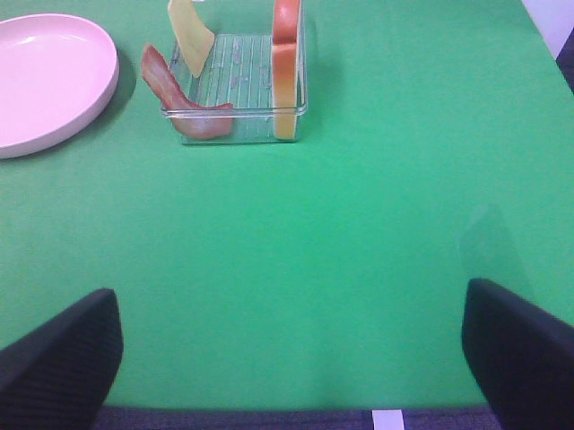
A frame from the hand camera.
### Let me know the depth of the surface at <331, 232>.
379 millimetres

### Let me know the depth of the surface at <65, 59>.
503 millimetres

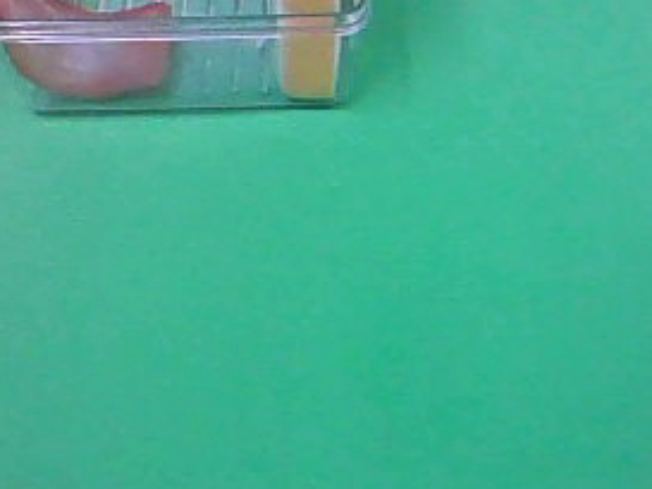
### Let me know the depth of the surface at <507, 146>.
424 millimetres

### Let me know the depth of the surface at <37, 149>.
430 millimetres

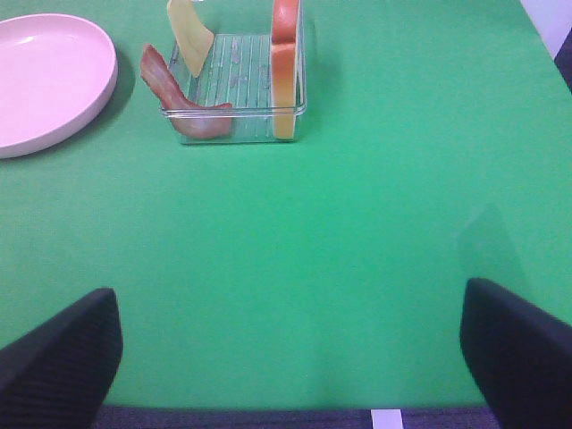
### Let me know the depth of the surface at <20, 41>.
523 millimetres

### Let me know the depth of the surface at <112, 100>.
478 millimetres

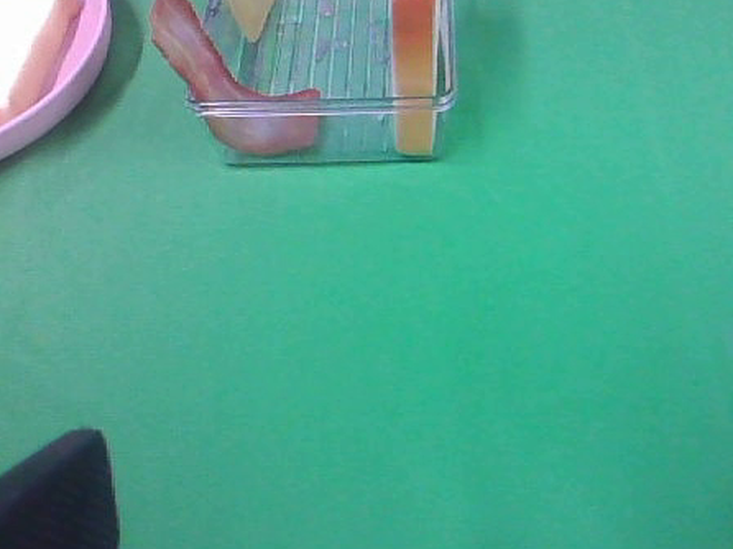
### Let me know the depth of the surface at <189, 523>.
339 millimetres

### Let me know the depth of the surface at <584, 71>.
462 millimetres

